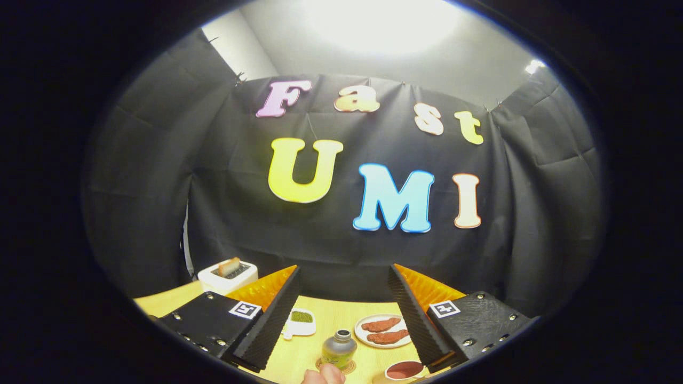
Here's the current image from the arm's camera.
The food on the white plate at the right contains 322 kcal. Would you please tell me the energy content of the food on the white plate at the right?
322 kcal
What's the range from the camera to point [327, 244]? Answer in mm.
About 636 millimetres.
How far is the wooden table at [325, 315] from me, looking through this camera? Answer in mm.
About 463 millimetres.
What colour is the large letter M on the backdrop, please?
The letter M is blue.
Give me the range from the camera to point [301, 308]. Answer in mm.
About 487 millimetres.
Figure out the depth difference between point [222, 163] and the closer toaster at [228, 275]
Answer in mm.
About 291 millimetres.
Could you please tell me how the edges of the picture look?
The edges are black, with the scene visible only inside a rounded, fisheye-like area.
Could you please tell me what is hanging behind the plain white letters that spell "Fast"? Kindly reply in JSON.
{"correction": "The letters spelling Fast are not plain white; they are in several colours", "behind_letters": "a black cloth backdrop"}
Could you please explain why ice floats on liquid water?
Ice floats because water expands as it freezes, making ice less dense than liquid water.
